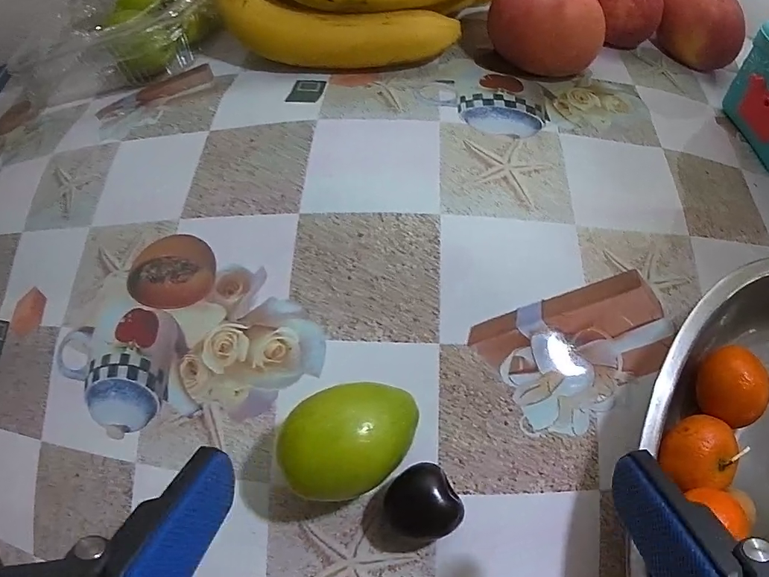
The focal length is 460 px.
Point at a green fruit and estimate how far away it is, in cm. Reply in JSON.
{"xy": [345, 440], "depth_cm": 14.4}
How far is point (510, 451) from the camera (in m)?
0.17
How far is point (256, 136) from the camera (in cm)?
23.0
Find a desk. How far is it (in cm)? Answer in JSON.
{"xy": [375, 179], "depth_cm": 21.8}
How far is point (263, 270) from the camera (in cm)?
20.2
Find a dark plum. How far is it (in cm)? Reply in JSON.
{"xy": [422, 499], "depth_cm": 14.9}
